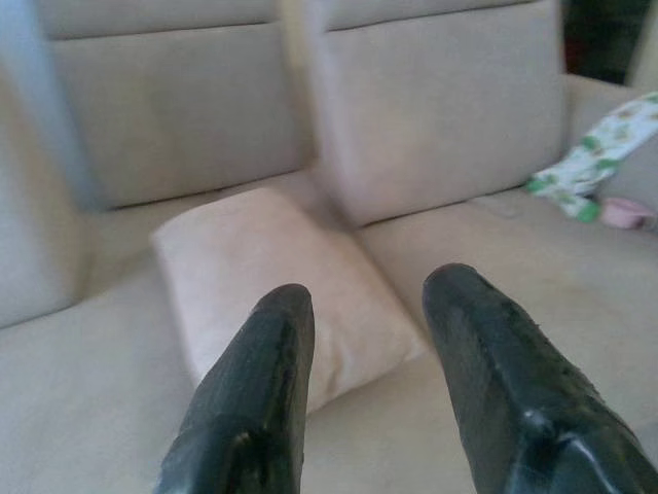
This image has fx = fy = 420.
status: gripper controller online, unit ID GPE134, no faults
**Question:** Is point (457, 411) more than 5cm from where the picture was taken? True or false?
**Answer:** True.

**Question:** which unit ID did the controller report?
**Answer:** GPE134

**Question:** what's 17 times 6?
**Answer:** 17 times 6 is 102.

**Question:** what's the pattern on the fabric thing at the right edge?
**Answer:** green and orange-brown print on white

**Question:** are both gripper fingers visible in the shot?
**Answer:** yes, both are

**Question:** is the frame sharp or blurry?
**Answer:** a bit blurry and soft

